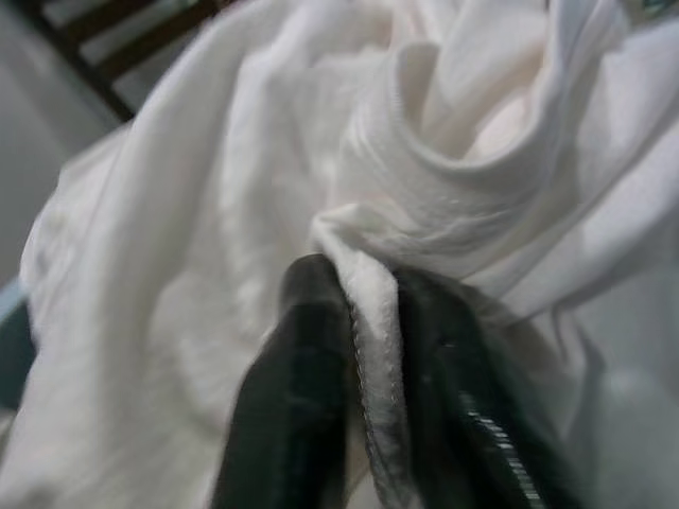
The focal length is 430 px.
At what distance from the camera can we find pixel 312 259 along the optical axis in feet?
0.275

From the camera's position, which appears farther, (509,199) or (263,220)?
(263,220)

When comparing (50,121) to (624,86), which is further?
(50,121)

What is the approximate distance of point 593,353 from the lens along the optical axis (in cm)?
9.2

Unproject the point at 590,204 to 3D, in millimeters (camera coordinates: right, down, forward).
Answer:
(48, -10, 82)

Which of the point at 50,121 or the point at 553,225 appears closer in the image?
the point at 553,225

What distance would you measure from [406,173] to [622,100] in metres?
0.044

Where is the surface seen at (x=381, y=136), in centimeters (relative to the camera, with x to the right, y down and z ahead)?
(0.7, -2.2, 8.0)

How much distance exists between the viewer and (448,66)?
0.261 feet

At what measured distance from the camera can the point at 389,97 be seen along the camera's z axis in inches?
3.05

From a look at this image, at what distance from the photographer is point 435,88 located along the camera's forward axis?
8.1 cm

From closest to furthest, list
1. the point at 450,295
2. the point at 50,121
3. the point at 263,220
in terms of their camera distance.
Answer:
the point at 450,295, the point at 263,220, the point at 50,121

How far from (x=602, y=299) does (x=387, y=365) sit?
5.3 centimetres

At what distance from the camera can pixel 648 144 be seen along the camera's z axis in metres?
0.078

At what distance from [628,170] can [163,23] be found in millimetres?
1144

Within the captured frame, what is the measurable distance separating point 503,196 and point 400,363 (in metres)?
0.034

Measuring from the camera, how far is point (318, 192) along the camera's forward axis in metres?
0.108

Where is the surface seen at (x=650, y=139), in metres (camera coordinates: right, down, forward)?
(0.056, -0.021, 0.077)

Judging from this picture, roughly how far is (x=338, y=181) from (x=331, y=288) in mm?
32

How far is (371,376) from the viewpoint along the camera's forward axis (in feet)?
0.234

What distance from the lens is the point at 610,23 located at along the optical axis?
0.253 feet

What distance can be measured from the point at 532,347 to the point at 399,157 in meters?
0.051

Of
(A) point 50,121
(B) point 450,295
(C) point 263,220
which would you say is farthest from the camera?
(A) point 50,121
